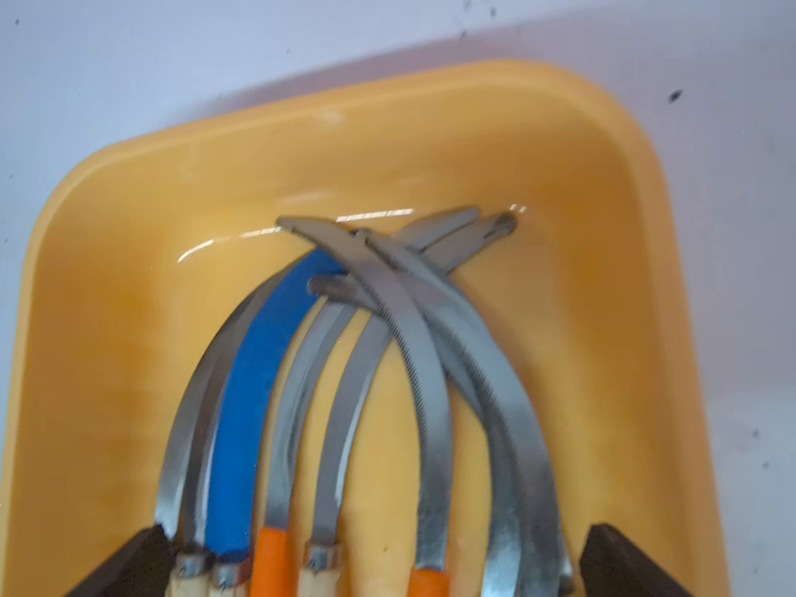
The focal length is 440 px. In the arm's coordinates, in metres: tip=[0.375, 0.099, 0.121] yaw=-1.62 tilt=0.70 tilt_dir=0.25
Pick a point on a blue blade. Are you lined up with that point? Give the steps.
Blue blade: at (272, 331)
Spot straight below the gripper: (437, 478)
Offset right in the image: about -0.083 m
Offset up in the image: about 0.061 m
Image right, in the arm's axes = (cos(yaw), sin(yaw)) = (cos(-1.62), sin(-1.62)) = (-0.049, -0.999)
Image up, in the arm's axes = (-sin(yaw), cos(yaw)) = (0.999, -0.049)
Move = offset right * image right + offset up * image up = -0.083 * (-0.049, -0.999) + 0.061 * (0.999, -0.049) = (0.065, 0.080) m
Goal = tip + move = (0.375, 0.099) + (0.065, 0.080) = (0.440, 0.179) m
Distance to move = sqrt(0.065^2 + 0.080^2) = 0.103 m
Lined up (within 0.02 m)? 0.103 >= 0.02, so no
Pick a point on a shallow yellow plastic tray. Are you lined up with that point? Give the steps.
Shallow yellow plastic tray: at (155, 241)
Spot straight below the gripper: (437, 478)
Offset right in the image: about -0.150 m
Offset up in the image: about 0.107 m
Image right, in the arm's axes = (cos(yaw), sin(yaw)) = (cos(-1.62), sin(-1.62)) = (-0.049, -0.999)
Image up, in the arm's axes = (-sin(yaw), cos(yaw)) = (0.999, -0.049)
Move = offset right * image right + offset up * image up = -0.150 * (-0.049, -0.999) + 0.107 * (0.999, -0.049) = (0.114, 0.145) m
Goal = tip + move = (0.375, 0.099) + (0.114, 0.145) = (0.489, 0.244) m
Distance to move = sqrt(0.114^2 + 0.145^2) = 0.184 m
Lined up (within 0.02 m)? 0.184 >= 0.02, so no
